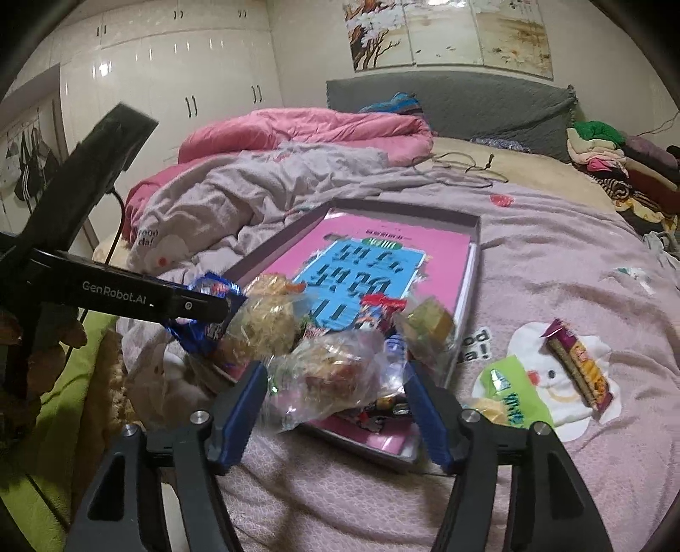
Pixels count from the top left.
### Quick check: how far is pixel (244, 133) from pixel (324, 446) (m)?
around 0.879 meters

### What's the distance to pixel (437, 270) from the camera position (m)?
around 0.256 meters

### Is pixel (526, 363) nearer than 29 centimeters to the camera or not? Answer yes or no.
yes

